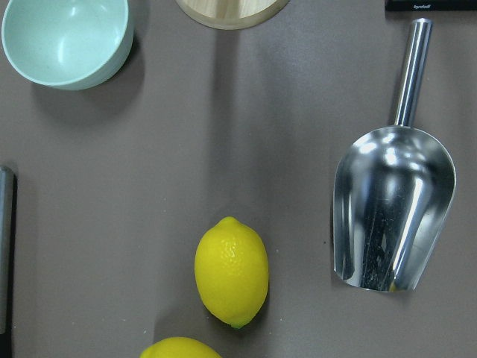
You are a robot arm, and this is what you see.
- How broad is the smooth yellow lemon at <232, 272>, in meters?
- about 0.071 meters
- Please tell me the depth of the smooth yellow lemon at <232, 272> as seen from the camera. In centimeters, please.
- about 27.5 centimeters
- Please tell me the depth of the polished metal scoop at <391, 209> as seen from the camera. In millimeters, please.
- about 303 millimeters
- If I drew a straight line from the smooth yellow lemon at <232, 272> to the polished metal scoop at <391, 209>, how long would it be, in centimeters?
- about 15.0 centimeters
